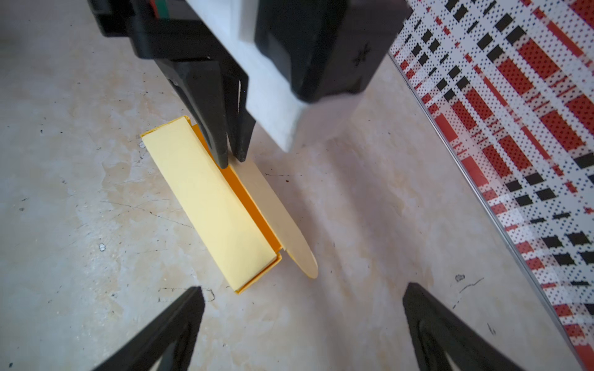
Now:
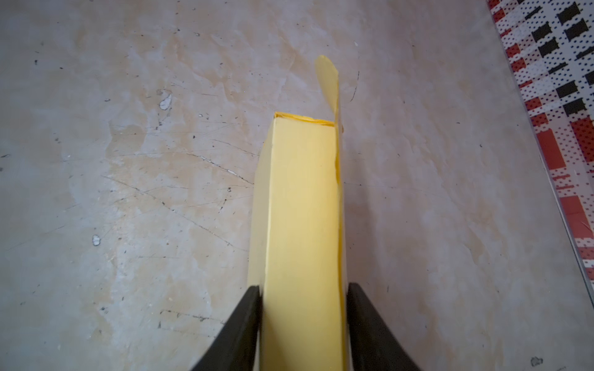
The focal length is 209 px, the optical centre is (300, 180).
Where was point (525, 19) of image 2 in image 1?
[405, 43]
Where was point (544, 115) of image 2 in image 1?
[435, 104]
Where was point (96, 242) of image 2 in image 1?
[102, 248]
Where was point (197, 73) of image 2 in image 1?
[165, 118]
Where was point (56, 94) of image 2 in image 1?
[59, 151]
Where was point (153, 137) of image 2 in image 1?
[137, 167]
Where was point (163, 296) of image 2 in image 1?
[159, 278]
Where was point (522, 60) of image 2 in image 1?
[411, 70]
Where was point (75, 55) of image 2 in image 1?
[71, 122]
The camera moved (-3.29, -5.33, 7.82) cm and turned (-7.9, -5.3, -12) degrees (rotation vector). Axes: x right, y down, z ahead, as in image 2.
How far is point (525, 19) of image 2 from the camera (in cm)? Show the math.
Same point in image 1: (405, 43)
Lens distortion: small, but non-square pixels can throw off triangulation
Estimated depth: about 39.5 cm
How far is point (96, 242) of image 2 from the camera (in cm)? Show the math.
Same point in image 1: (102, 248)
Lens distortion: small
Without the rotation = (102, 248) rotated by (7.9, 5.3, 12) degrees = (133, 177)
Shift in y = 177 - 242 = -65 px
Pixels from centre = 177 - 180 = -3 px
Depth = (focal length * move down - pixels from centre * move ahead) / shift = (209 * (-5.33) - (-3) * 7.82) / (-65) = (-1113.97 - (-23.46)) / (-65) = -1090.51 / (-65) = 16.8 cm
